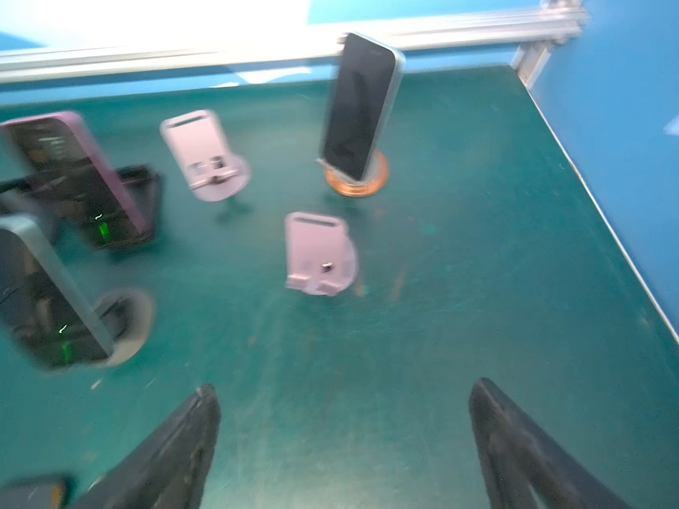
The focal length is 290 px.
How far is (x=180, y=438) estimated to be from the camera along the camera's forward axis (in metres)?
0.077

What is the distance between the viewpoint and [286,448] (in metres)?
0.288

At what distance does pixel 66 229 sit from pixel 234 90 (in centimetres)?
32.8

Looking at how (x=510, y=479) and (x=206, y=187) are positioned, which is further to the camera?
(x=206, y=187)

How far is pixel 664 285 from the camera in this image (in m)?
0.342

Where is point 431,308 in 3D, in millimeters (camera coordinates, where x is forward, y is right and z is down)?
(338, 108, 57)

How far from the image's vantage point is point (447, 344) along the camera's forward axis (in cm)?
32.2

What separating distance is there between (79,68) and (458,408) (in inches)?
27.30

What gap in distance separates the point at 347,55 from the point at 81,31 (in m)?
0.473

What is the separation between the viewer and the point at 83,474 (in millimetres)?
283

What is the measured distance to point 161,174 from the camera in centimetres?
42.2

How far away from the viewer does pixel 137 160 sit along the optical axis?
0.439 m

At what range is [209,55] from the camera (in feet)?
1.424

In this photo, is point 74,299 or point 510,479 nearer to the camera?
point 510,479

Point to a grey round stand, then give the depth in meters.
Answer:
(138, 314), 0.342 meters

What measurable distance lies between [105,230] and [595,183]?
0.679 meters

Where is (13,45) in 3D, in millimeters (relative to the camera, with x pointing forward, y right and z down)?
(450, -541, -324)

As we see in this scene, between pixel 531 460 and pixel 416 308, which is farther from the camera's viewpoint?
pixel 416 308
